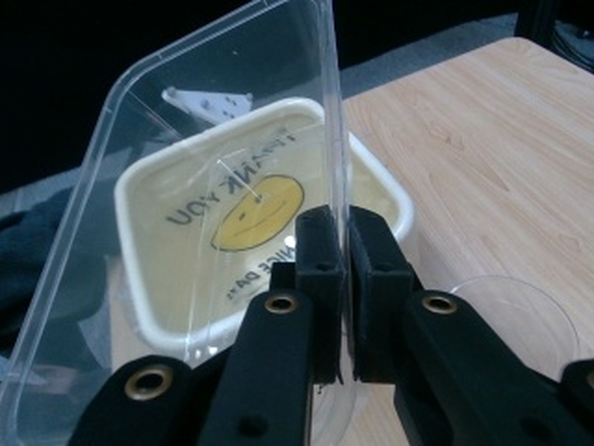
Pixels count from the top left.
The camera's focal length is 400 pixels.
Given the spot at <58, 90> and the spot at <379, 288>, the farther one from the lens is the spot at <58, 90>.
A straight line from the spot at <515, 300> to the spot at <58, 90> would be 119.5 centimetres long.
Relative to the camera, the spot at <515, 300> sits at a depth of 32.3 centimetres.
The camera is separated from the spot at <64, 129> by 116.3 centimetres.
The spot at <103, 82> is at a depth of 111.2 centimetres.
